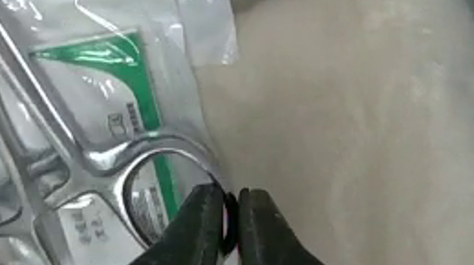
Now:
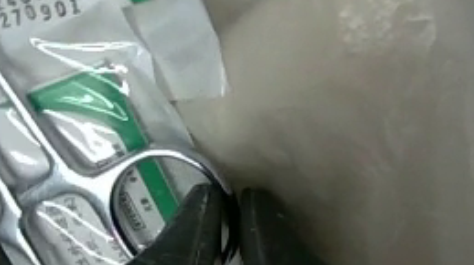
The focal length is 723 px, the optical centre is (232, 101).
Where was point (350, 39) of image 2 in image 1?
[362, 46]
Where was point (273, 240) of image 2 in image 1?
on the gripper
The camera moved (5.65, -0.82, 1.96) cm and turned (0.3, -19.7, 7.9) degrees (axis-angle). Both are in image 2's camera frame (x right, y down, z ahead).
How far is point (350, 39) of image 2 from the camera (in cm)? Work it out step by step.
Match in image 1: (362, 46)
Lens distortion: small
Without the rotation = (362, 46) rotated by (-0.3, 19.7, -7.9) degrees = (636, 4)
Shift in x = 636 - 350 = 286 px
Pixels from centre = 636 - 232 = 404 px
Depth = (focal length × move right - pixels from centre × move ahead) / shift = (723 × 5.65 - 404 × 1.96) / 286 = (4084.95 - 791.84) / 286 = 3293.11 / 286 = 11.5 cm
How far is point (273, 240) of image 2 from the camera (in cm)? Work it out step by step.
Match in image 1: it moves with the camera, so can't triangulate
Depth ≈ 10.8 cm
